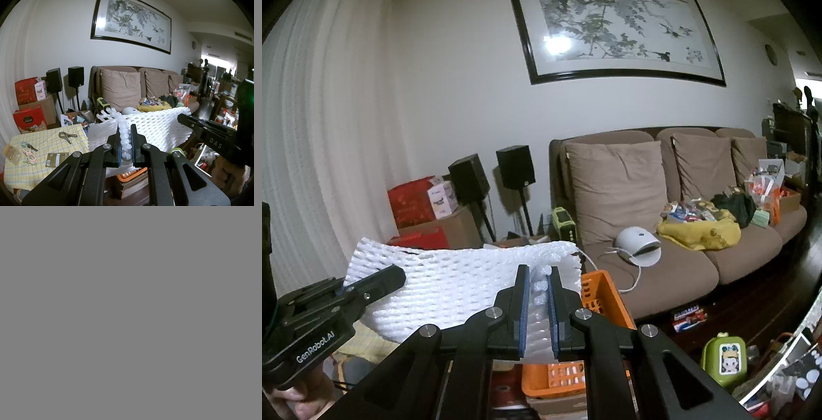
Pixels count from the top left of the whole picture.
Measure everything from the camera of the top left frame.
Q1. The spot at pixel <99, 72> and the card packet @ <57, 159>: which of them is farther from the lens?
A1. the spot at pixel <99, 72>

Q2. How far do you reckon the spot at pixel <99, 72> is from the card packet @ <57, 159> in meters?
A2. about 0.989 m

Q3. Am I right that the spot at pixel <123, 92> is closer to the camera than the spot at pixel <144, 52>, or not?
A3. yes

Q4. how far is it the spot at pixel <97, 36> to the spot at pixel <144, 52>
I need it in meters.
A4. about 0.829 m

